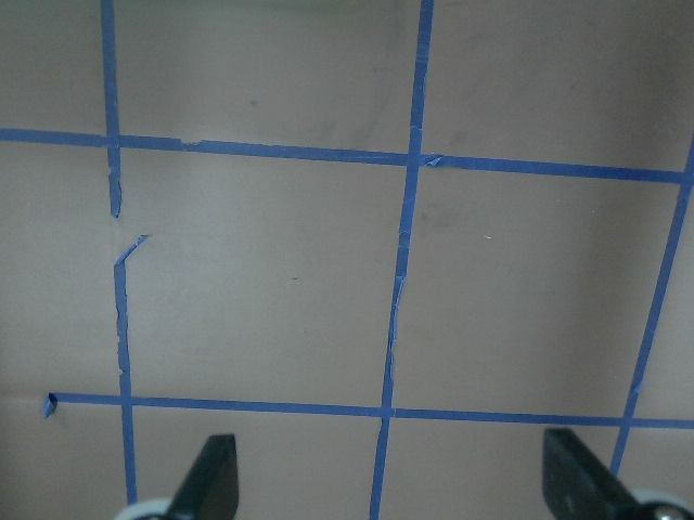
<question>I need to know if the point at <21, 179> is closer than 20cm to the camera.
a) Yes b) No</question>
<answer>b</answer>
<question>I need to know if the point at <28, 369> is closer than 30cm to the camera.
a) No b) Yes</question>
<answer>a</answer>
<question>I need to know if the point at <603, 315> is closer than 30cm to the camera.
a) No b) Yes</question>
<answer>a</answer>
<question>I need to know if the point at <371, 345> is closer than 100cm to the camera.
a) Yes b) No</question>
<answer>a</answer>
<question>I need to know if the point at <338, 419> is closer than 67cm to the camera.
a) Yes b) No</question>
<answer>a</answer>
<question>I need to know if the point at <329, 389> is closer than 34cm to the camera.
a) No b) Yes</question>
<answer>a</answer>
